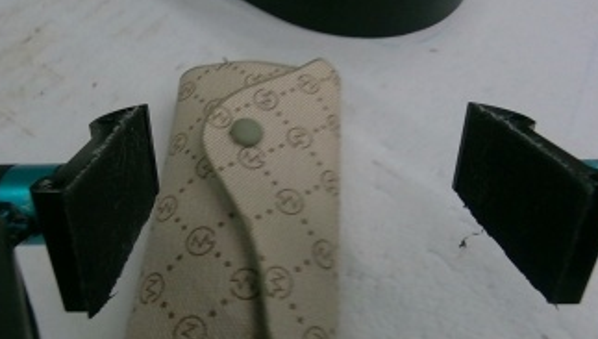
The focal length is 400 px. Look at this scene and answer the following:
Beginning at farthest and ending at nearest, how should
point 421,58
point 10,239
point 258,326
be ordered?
point 421,58, point 258,326, point 10,239

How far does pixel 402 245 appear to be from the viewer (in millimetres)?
149

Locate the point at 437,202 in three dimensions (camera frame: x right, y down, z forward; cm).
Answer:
(5.3, 1.3, 16.0)

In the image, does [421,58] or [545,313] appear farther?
[421,58]

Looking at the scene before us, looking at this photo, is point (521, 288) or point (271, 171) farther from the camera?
point (521, 288)

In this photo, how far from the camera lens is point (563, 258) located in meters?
0.079

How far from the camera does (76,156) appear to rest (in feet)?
0.252

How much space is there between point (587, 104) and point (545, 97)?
0.066ft

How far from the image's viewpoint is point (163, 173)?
0.134 meters

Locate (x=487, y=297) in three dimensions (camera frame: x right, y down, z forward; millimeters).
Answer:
(64, 43, 143)

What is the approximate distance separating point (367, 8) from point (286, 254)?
0.130 m

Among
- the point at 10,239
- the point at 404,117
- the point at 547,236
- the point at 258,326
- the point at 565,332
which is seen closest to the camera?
the point at 10,239

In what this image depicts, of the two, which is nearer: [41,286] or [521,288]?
[41,286]

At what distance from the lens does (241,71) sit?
149 mm

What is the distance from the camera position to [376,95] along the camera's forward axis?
7.30 inches

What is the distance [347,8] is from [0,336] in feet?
0.595

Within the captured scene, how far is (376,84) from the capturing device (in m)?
0.189

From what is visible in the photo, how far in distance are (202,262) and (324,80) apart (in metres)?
0.080

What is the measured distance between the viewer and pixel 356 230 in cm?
15.0

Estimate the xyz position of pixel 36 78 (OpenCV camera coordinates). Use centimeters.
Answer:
(-11.6, -4.0, 16.8)

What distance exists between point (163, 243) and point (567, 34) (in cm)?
23.4

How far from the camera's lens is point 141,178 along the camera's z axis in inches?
3.89

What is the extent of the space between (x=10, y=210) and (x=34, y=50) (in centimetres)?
13.7
